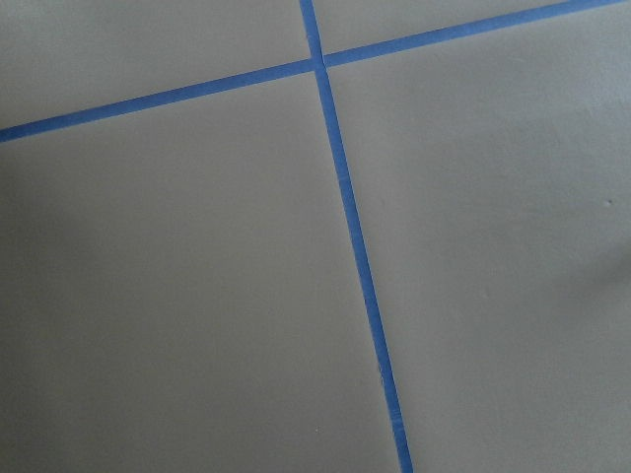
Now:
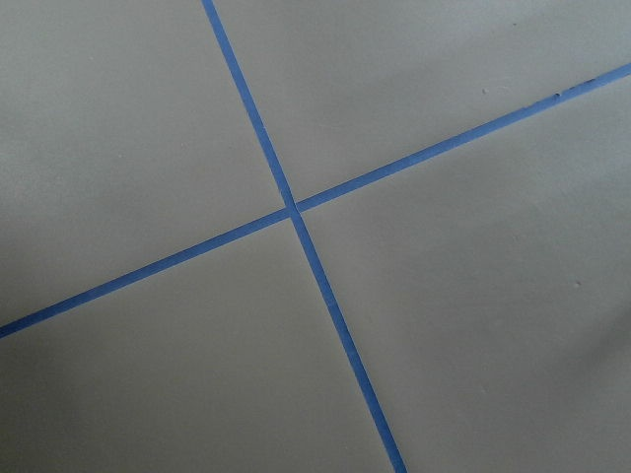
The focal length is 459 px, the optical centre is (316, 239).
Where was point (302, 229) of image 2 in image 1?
[325, 86]
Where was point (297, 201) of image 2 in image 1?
[325, 53]
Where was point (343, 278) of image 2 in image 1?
[362, 152]
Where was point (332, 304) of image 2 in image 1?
[345, 178]
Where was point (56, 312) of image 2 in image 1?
[26, 134]
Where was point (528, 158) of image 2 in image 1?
[594, 53]
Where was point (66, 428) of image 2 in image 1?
[28, 264]
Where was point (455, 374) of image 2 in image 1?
[459, 275]
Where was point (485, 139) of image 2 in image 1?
[552, 21]
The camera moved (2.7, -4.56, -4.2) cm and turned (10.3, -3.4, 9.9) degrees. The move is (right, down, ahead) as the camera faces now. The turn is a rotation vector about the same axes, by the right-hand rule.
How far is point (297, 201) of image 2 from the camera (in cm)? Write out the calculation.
In image 1: (325, 53)
Lens distortion: small
Without the rotation = (325, 53) rotated by (-10.3, 3.4, -9.9) degrees = (327, 142)
Parallax in y = 142 - 201 = -59 px
Pixels from centre = 142 - 239 = -97 px
Depth = (focal length * move down - pixels from centre * move ahead) / parallax = (459 * (-4.56) - (-97) * (-4.2)) / (-59) = (-2093.04 - 407.4) / (-59) = -2500.44 / (-59) = 42.4 cm
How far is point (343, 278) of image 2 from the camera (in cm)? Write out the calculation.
In image 1: (362, 152)
Lens distortion: small
Without the rotation = (362, 152) rotated by (-10.3, 3.4, -9.9) degrees = (380, 226)
Parallax in y = 226 - 278 = -52 px
Pixels from centre = 226 - 239 = -13 px
Depth = (focal length * move down - pixels from centre * move ahead) / parallax = (459 * (-4.56) - (-13) * (-4.2)) / (-52) = (-2093.04 - 54.6) / (-52) = -2147.64 / (-52) = 41.3 cm
